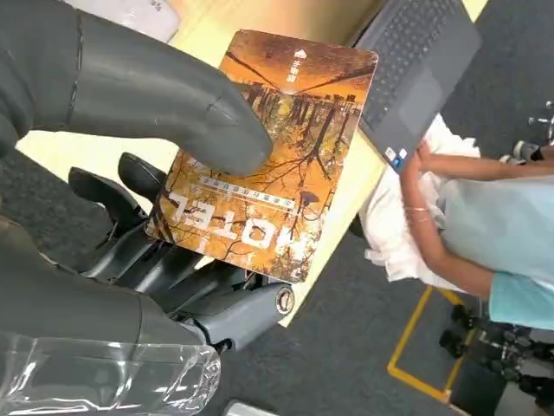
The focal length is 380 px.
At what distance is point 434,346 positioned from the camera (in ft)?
7.16

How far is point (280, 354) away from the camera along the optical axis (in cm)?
159.5

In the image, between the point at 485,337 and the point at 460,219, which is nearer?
the point at 460,219

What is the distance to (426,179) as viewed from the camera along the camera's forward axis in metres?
1.04

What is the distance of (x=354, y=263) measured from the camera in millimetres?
1751

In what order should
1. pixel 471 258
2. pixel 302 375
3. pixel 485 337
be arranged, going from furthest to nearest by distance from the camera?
pixel 485 337
pixel 302 375
pixel 471 258

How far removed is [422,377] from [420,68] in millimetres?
1978

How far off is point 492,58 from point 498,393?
218.8 centimetres

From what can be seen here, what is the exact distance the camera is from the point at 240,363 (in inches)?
58.68

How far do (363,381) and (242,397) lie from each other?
2.286 ft

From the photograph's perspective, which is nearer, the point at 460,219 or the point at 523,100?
the point at 460,219

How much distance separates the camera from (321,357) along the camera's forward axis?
5.663 feet

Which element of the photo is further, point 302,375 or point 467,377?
point 467,377

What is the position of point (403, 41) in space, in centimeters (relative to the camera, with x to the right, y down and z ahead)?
(22.7, -30.0, 68.3)

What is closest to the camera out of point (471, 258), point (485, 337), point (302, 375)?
point (471, 258)

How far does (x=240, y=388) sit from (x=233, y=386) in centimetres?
3.7

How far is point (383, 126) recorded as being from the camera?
69.2 cm

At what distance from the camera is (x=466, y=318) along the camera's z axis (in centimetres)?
228.9

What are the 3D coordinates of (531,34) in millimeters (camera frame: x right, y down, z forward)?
(1455, -998, 2208)

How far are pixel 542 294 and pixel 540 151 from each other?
1.78 m

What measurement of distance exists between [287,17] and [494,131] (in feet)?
6.56

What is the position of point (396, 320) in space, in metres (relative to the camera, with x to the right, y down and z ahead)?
(0.619, 0.586, 1.977)

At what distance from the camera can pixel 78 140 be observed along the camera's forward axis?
1.458ft
